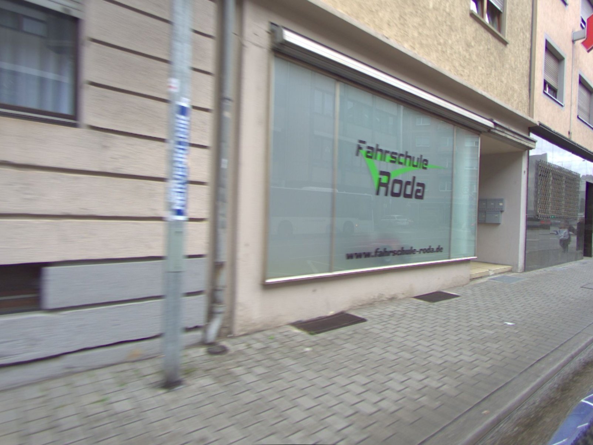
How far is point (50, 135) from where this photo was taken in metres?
2.89

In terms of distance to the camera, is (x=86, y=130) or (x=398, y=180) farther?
(x=398, y=180)

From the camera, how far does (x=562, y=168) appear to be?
1124 centimetres

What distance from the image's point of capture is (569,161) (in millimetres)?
11901

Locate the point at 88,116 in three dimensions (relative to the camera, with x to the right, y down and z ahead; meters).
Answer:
(-1.74, -0.85, 3.06)

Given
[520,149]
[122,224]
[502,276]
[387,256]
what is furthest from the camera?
[520,149]

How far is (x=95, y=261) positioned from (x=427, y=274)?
17.6 feet

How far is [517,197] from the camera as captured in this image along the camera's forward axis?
378 inches

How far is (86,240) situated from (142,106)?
1233 millimetres

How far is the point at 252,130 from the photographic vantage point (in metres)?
4.12

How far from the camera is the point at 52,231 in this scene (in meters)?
2.92

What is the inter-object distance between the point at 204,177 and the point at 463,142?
5835 millimetres

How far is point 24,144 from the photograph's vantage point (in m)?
2.80

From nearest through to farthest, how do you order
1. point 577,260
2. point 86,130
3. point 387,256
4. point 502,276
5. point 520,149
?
point 86,130 → point 387,256 → point 502,276 → point 520,149 → point 577,260

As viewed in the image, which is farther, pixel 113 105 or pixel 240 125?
pixel 240 125

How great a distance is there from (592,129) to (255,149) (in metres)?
14.9

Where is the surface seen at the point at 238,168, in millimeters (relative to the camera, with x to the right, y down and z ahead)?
(-643, -578, 4104)

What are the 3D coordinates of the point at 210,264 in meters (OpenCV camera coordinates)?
(-0.93, 0.43, 3.96)

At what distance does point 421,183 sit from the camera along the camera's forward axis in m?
6.28

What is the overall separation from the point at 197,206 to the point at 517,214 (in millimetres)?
8994

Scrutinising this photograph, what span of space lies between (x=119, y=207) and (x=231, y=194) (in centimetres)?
122

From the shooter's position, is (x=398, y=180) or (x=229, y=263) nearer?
(x=229, y=263)

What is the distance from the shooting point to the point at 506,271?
30.2 ft
